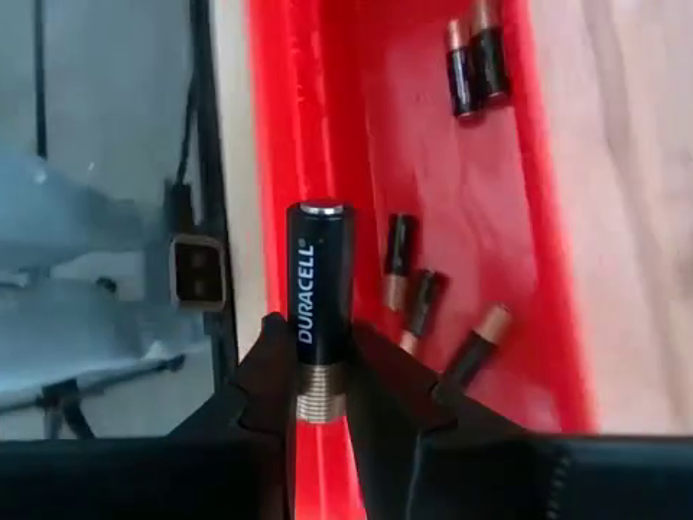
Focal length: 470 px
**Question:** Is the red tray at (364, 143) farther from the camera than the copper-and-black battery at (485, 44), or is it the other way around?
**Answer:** The red tray is more distant.

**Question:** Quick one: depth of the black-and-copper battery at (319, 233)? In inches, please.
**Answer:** Approximately 3.4 inches.

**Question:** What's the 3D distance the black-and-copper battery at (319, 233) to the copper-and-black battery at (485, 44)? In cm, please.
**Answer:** About 19.5 centimeters apart.

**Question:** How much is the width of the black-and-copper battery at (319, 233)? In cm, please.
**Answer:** 1.2 centimeters or so.

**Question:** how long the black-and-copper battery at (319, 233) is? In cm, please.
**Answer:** around 4.5 centimeters

